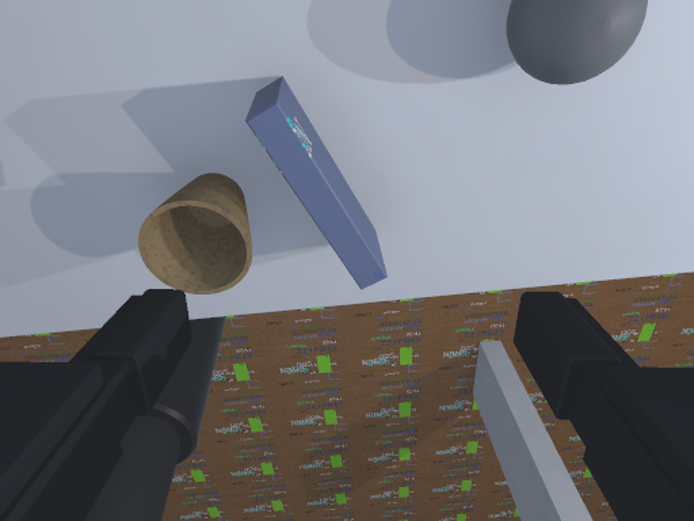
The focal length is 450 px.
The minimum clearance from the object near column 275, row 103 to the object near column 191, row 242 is 3.0 cm.
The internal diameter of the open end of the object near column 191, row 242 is 4.9 cm.
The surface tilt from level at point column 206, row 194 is 81 degrees.
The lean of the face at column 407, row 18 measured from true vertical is 90 degrees.
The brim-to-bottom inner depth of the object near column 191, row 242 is 5.2 cm.
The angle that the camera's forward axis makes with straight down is 33 degrees.
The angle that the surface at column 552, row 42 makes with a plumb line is 48 degrees.
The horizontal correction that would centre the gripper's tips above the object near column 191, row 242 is 8.0 cm.
